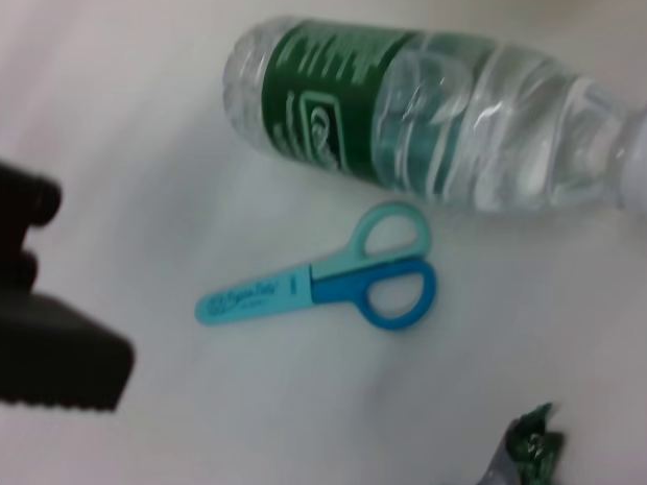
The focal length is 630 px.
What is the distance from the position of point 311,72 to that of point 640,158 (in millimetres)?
113

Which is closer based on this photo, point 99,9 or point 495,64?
point 495,64

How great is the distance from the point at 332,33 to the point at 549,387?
147 millimetres

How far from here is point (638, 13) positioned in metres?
0.23

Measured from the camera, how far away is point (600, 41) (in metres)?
0.24

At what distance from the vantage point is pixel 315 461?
0.25 meters

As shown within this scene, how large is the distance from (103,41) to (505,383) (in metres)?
0.34

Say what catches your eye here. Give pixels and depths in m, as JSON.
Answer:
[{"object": "blue scissors", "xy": [328, 286], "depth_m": 0.264}, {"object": "green label", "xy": [326, 98], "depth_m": 0.224}]

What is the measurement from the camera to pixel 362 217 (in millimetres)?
270

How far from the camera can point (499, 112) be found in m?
0.19

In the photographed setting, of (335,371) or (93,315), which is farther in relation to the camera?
(93,315)

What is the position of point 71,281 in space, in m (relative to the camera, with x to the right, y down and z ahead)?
(-0.144, 0.022, 0.367)

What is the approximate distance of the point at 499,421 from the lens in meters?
0.22

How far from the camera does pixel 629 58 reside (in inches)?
8.99

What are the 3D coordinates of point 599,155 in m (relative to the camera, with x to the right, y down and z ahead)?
(0.080, -0.025, 0.184)

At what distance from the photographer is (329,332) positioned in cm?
26.5

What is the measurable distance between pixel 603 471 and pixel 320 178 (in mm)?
163

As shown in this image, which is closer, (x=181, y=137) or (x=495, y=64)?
(x=495, y=64)
